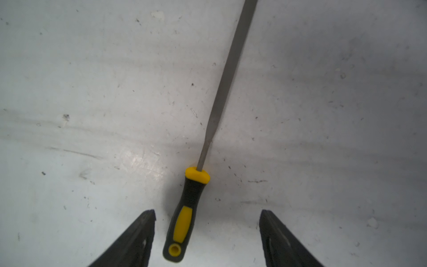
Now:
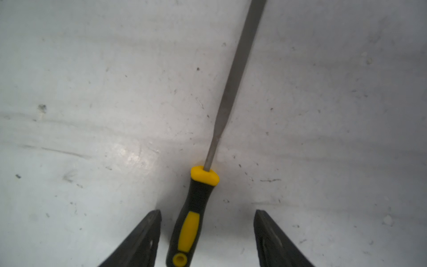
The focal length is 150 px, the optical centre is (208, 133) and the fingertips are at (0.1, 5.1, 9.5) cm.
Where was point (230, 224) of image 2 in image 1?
[222, 221]
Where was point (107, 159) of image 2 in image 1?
[116, 160]
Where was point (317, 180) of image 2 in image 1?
[301, 182]
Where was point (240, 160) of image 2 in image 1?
[230, 162]
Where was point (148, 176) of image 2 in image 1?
[150, 175]
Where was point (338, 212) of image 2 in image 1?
[323, 213]
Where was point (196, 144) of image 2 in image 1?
[191, 148]
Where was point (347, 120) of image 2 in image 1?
[326, 127]
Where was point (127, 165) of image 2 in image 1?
[132, 166]
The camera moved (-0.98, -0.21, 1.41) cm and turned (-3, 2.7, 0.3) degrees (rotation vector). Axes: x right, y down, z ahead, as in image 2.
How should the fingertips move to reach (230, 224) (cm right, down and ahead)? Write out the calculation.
Match in image 1: (222, 221)
Lens distortion: small
With the camera's turn undone = (222, 221) rotated by (3, -2.7, -0.3) degrees = (215, 210)
Disparity in x = 215 - 230 = -15 px
Pixels from centre = 215 - 208 = 7 px
Depth = (focal length * move right - pixels from centre * move ahead) / disparity = (150 * (-0.98) - 7 * 1.41) / (-15) = (-147 - 9.87) / (-15) = -156.87 / (-15) = 10.5 cm
Right of the camera ≈ 1.6 cm
Down from the camera ≈ 6.0 cm
Offset = (right, down, depth) - fingertips = (1.6, 6.0, 10.5) - (0.1, 5.1, 9.5) = (1.5, 0.9, 1.0) cm
Would the fingertips close on that exact spot? maybe
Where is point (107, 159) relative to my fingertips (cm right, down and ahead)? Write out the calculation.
Match in image 1: (116, 160)
Lens distortion: small
With the camera's turn undone = (116, 160) rotated by (3, -2.7, -0.3) degrees = (107, 153)
Disparity in y = 153 - 159 = -6 px, too small to triangulate
Depth by eye ≈ 9.0 cm
Right of the camera = (x - centre x) * depth / focal length = (107 - 208) * 9.0 / 150 = -6.1 cm
Down from the camera = (y - centre y) * depth / focal length = (159 - 133) * 9.0 / 150 = 1.6 cm
Offset = (right, down, depth) - fingertips = (-6.1, 1.6, 9.0) - (0.1, 5.1, 9.5) = (-6.2, -3.5, -0.5) cm
Would the fingertips close on that exact spot? no
